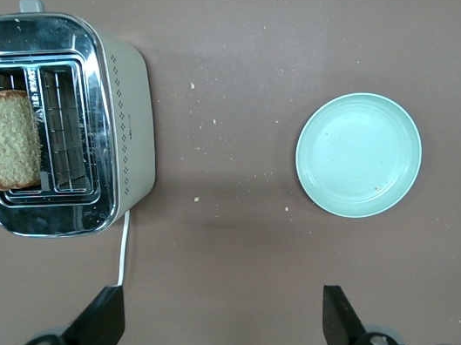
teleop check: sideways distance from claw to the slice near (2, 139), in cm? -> Roughly 24.1 centimetres to the left for the slice near (2, 139).
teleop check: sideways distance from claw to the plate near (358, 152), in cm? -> Roughly 19.0 centimetres to the right for the plate near (358, 152).
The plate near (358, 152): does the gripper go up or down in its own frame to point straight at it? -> To aim directly at the plate near (358, 152), the end effector must shift, in its own frame, up.
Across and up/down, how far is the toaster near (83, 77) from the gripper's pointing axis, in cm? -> The alignment correction needed for the toaster near (83, 77) in the gripper frame is 16.2 centimetres to the left and 13.7 centimetres up.
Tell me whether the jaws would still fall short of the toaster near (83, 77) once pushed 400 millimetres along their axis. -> No.
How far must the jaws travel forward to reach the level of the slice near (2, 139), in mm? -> Roughly 187 millimetres ahead of the tips.
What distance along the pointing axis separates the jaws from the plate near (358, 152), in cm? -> Around 38.3 centimetres forward.
